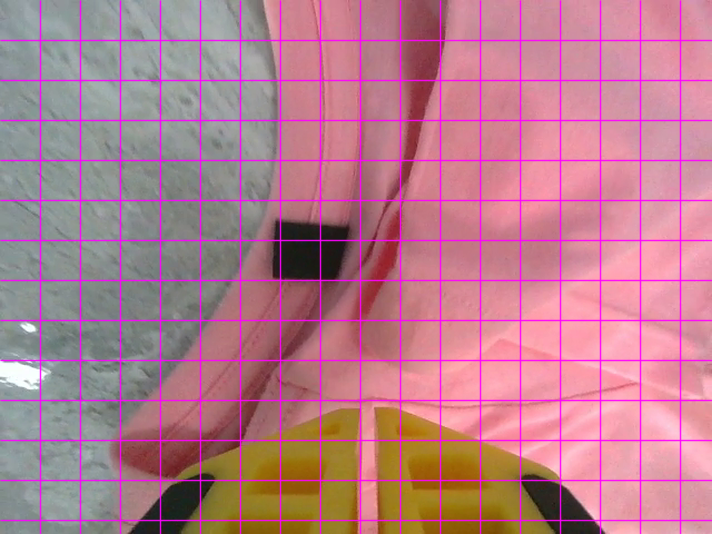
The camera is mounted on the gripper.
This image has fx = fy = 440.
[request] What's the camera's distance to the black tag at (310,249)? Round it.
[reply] 0.12 m
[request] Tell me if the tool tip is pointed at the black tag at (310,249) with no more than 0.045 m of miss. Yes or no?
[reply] yes
